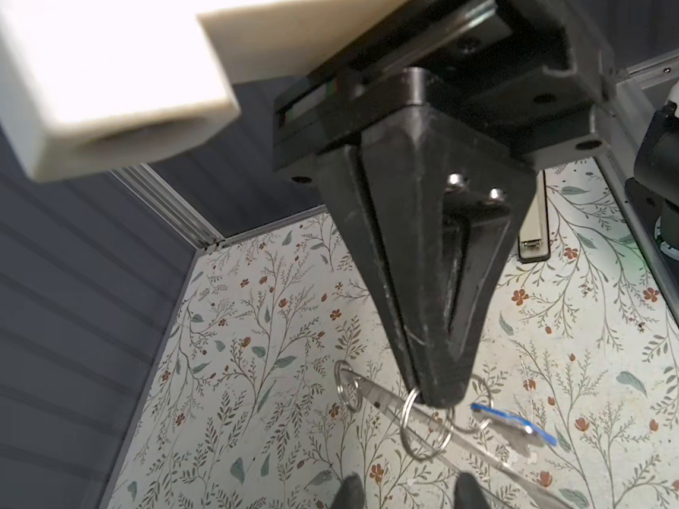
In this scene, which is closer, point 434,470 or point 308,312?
point 434,470

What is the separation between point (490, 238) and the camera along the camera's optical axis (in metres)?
0.131

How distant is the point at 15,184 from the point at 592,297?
752mm

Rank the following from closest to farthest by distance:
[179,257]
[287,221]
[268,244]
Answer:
[268,244], [287,221], [179,257]

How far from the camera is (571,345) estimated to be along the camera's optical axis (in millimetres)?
372

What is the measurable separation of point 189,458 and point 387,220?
541mm

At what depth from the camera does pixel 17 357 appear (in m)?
0.575

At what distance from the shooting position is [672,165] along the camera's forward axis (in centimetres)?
28.7

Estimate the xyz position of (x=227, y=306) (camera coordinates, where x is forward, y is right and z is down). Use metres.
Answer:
(0.691, -0.176, 0.081)

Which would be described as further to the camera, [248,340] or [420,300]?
[248,340]

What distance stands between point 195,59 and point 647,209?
1.632 ft

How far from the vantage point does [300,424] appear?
487 millimetres

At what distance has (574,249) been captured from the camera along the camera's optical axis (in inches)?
16.94

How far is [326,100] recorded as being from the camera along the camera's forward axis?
4.93 inches

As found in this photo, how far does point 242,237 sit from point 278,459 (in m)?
0.445

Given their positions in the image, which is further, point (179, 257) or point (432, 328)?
point (179, 257)

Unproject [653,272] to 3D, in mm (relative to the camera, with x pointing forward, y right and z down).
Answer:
(369, 327, 18)

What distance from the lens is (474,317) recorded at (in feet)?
0.414

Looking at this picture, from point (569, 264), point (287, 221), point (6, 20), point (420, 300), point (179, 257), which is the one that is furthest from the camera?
point (179, 257)

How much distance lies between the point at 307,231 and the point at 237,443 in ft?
1.065

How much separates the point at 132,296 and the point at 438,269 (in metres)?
0.724

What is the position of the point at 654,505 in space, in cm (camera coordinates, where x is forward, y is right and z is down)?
(27.1, 24.6, 18.5)

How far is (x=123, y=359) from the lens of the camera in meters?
0.690
